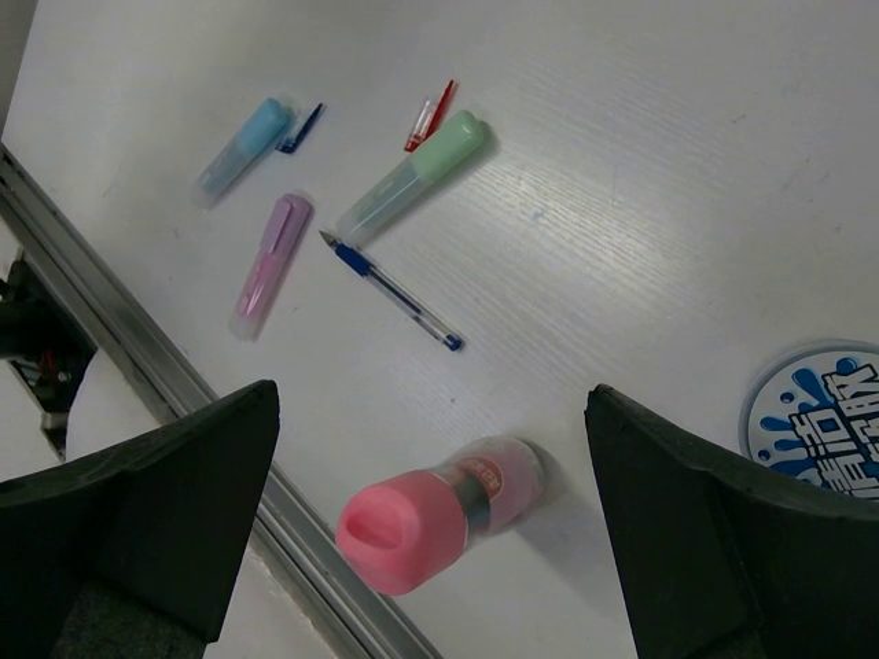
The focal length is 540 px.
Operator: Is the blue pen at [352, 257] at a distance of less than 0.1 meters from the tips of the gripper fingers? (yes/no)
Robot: No.
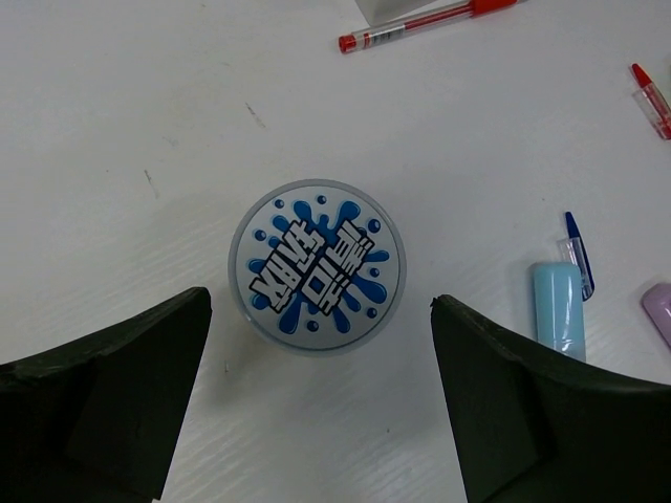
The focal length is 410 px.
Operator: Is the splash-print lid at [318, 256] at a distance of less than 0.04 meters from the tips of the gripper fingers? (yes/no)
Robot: Yes.
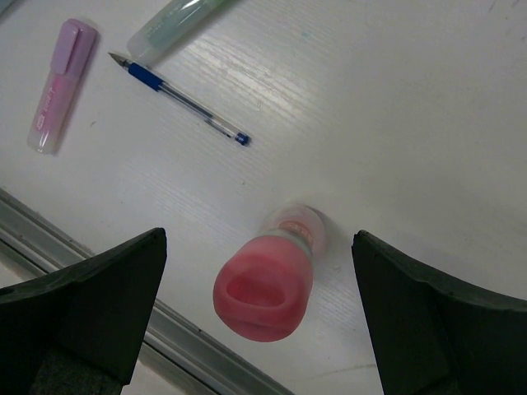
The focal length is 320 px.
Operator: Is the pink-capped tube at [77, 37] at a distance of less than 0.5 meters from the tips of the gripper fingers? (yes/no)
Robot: Yes.
